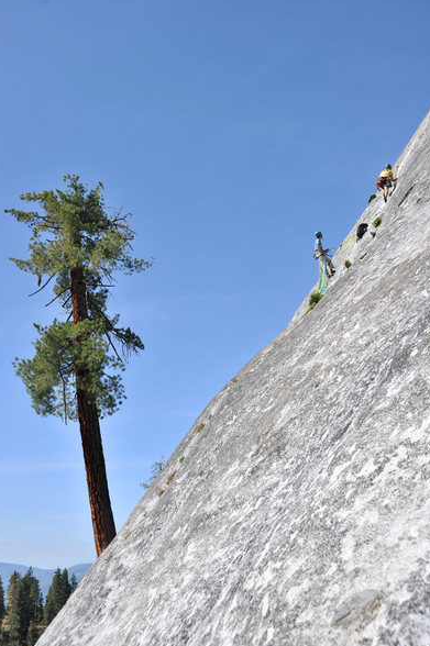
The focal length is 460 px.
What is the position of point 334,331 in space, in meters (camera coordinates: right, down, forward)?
(2.09, 0.15, 7.96)

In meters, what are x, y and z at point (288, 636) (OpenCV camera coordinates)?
(0.50, 2.14, 3.10)

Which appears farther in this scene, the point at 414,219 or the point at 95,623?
the point at 414,219

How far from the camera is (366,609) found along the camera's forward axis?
2.86 meters

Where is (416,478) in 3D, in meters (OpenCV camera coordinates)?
(1.54, 1.19, 3.49)

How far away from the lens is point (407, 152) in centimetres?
1757

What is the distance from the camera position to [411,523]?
10.4ft

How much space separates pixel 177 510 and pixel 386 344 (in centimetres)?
448

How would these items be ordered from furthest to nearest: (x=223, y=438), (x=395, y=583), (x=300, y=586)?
(x=223, y=438)
(x=300, y=586)
(x=395, y=583)

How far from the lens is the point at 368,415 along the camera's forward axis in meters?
4.75

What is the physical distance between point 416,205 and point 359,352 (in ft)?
18.7

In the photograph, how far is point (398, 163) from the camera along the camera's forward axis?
1799 cm

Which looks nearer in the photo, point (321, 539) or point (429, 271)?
point (321, 539)

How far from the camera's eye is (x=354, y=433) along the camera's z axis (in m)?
4.70

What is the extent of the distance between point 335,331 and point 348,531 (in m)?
4.72

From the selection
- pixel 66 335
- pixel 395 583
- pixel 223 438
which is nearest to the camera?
pixel 395 583

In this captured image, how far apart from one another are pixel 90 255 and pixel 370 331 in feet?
41.0

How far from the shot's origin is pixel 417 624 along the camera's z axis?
8.40 ft

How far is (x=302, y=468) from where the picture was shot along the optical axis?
17.1 feet

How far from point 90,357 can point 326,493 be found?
1191cm

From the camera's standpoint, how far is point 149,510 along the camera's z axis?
9.31 metres

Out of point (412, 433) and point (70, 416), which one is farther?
point (70, 416)

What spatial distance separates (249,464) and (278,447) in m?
0.62
